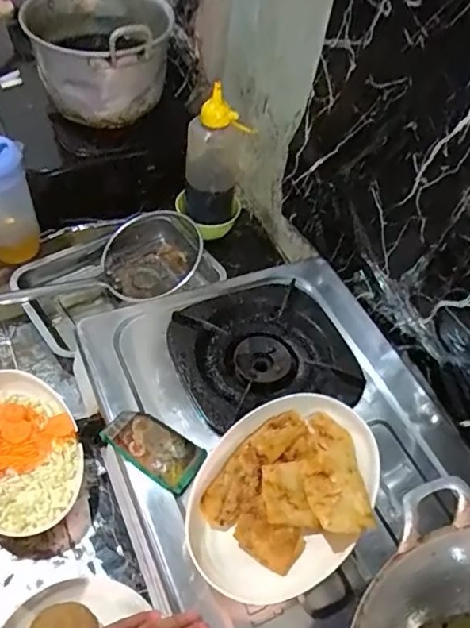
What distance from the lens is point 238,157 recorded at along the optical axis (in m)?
1.010

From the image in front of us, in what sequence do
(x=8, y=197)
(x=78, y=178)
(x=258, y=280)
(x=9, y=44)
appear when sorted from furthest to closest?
(x=9, y=44)
(x=78, y=178)
(x=8, y=197)
(x=258, y=280)

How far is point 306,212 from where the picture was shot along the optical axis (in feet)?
2.795

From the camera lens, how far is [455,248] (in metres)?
0.613

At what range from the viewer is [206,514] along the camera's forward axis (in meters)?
0.497

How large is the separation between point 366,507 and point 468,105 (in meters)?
0.406

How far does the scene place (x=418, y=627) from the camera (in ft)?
1.417

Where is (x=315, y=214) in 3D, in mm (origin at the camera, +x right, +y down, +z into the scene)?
(121, -148, 839)

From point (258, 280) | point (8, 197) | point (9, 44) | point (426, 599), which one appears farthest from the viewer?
point (9, 44)

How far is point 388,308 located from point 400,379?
9.9 cm

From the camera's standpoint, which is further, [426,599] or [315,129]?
[315,129]

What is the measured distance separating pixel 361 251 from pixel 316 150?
0.165m

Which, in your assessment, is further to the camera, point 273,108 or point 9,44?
point 9,44

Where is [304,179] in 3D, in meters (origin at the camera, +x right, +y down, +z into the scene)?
(0.104, -0.201, 0.838)

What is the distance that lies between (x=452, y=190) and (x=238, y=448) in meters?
0.360

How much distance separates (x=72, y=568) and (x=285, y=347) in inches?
15.00

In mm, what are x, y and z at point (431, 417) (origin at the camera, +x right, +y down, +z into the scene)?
(253, 135, 682)

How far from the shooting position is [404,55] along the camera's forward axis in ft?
2.051

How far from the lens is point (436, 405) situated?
684 mm

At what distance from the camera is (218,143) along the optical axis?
2.720 ft

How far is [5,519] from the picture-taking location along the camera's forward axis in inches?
22.68

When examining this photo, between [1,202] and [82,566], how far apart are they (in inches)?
23.27

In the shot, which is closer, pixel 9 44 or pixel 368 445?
pixel 368 445
